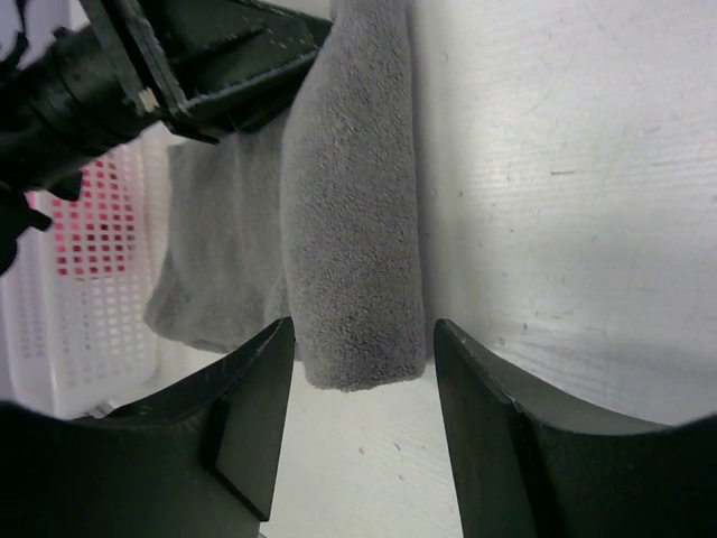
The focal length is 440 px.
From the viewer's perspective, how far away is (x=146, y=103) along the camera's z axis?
20.3 centimetres

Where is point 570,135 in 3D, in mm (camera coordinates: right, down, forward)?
(81, -56, 174)

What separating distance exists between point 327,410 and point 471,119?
19.9 cm

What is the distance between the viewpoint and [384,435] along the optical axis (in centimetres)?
25.7

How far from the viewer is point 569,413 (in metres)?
0.072

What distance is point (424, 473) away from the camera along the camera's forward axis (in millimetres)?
239

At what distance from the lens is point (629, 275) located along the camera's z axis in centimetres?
16.4

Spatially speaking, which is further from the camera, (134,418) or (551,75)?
(551,75)

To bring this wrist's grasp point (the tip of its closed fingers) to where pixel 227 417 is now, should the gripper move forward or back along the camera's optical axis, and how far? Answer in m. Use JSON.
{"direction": "back", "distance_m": 0.072}

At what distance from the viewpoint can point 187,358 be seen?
440 millimetres

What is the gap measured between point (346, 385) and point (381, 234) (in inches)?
2.59

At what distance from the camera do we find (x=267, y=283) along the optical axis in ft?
0.965

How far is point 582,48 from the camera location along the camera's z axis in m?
0.169

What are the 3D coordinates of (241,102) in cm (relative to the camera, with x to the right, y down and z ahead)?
(-6.4, -8.8, 22.2)

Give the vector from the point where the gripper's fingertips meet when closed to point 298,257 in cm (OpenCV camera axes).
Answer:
(-2.9, -2.6, 4.5)

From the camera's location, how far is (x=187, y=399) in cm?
8.0

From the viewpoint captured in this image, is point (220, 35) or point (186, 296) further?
point (186, 296)

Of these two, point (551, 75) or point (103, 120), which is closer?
point (551, 75)

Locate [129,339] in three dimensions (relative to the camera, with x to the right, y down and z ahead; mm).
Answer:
(-248, 66, 456)

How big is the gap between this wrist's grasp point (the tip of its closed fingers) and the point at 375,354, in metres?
0.043

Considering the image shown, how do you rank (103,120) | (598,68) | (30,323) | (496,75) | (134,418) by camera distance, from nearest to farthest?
(134,418), (598,68), (496,75), (103,120), (30,323)

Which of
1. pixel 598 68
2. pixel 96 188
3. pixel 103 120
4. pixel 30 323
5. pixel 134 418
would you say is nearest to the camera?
pixel 134 418

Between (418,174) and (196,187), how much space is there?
20.5cm

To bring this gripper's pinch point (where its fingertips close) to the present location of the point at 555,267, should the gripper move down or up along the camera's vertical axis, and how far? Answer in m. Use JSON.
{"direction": "up", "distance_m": 0.022}

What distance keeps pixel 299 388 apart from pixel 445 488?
0.125 m

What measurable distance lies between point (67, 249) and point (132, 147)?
0.132 m

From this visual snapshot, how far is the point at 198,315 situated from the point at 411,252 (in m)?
0.215
